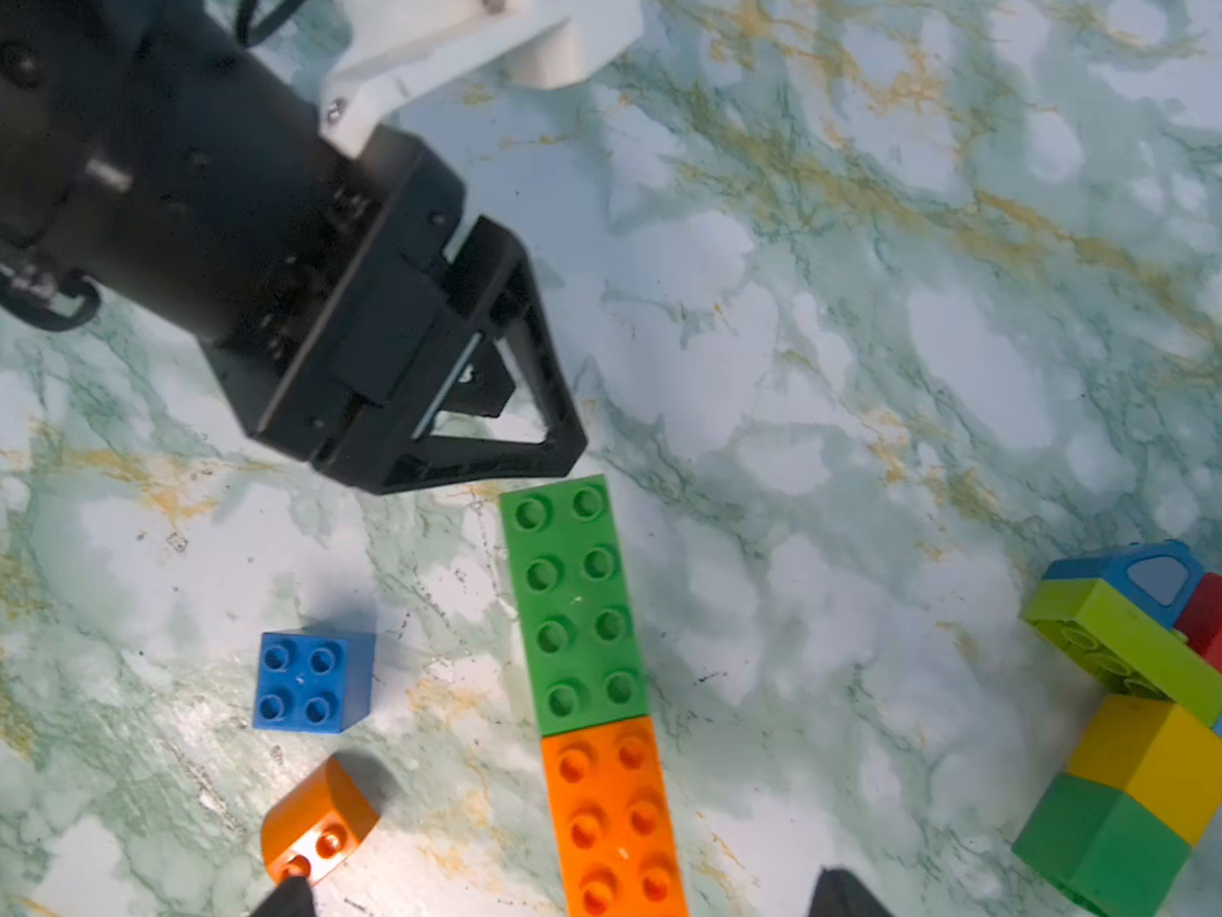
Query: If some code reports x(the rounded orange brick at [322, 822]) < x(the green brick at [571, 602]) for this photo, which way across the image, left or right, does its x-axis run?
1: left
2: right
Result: 2
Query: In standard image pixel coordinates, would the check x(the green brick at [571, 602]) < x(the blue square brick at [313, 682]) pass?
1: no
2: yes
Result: 1
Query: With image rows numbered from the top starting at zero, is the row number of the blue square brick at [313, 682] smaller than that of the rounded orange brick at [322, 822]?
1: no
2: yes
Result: 2
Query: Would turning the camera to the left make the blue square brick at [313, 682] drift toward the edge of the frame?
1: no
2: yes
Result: 1
